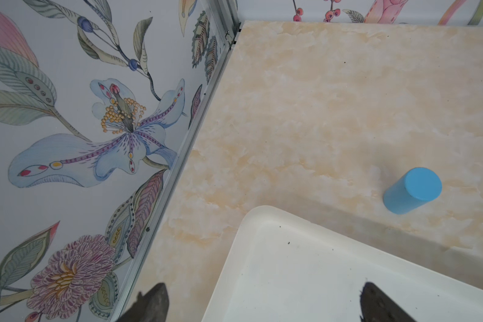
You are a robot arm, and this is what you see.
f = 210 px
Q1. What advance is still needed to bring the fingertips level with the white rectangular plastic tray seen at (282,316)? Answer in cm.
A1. Roughly 6.8cm ahead of the tips.

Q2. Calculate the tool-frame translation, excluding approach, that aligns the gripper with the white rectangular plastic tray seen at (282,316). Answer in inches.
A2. It's 0.7in to the right and 5.0in down in the gripper's frame.

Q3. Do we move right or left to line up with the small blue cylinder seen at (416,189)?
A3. Going by the photo, right.

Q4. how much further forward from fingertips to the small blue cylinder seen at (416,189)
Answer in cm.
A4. Roughly 9.4cm ahead of the tips.

